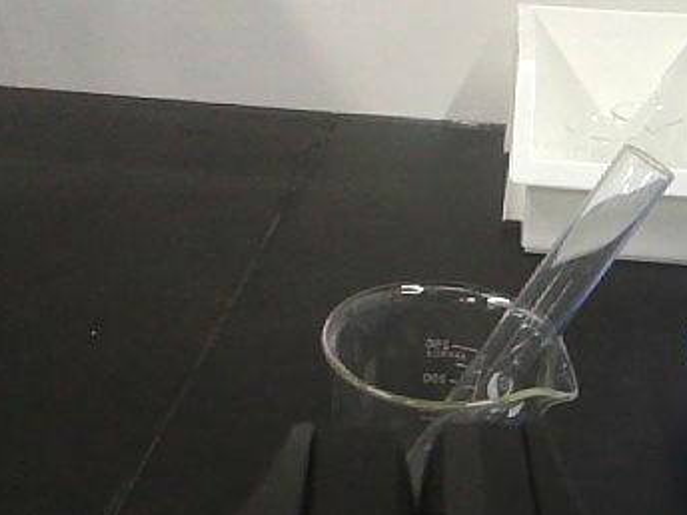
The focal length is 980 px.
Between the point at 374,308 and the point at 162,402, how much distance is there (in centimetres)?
15.3

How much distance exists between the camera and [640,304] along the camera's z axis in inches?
20.79

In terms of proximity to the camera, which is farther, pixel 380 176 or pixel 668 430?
pixel 380 176

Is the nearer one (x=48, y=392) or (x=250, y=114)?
(x=48, y=392)

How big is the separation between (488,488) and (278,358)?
15.15 inches

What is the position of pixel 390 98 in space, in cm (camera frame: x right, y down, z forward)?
(3.9, -13.6, 83.4)

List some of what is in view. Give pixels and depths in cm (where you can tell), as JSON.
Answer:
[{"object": "beaker", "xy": [400, 356]}, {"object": "tabletop", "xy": [40, 406], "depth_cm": 44.1}, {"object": "test tube", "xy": [596, 242], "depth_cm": 28.6}]

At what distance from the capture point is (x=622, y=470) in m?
0.398

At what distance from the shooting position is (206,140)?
762mm

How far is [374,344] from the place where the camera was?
32.8 centimetres

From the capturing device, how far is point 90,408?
1.441 ft

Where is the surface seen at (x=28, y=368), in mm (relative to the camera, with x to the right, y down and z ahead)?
(-145, 51, 468)

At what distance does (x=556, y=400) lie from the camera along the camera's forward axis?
0.940 ft

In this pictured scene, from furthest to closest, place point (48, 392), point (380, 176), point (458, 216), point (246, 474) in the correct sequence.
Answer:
point (380, 176) → point (458, 216) → point (48, 392) → point (246, 474)

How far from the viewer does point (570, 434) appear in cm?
42.0

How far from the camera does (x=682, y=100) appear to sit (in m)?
0.698

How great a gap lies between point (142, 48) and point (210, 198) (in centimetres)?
25.6

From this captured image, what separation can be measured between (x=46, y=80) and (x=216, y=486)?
585mm
